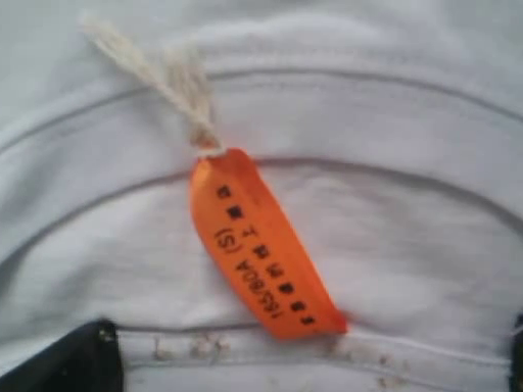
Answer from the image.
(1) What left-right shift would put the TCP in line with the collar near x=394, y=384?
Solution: 2 cm to the right
